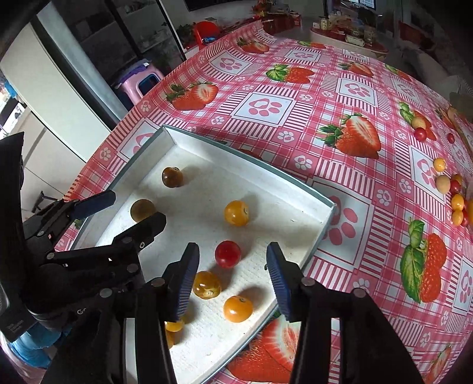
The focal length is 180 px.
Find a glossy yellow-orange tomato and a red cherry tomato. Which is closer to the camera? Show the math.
Glossy yellow-orange tomato: at (237, 307), depth ≈ 11.5 cm
Red cherry tomato: at (227, 251), depth ≈ 13.8 cm
Comparison: 11.5 < 13.8
Closer to the camera: glossy yellow-orange tomato
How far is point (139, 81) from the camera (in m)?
0.916
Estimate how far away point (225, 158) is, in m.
0.174
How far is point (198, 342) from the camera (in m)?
0.121
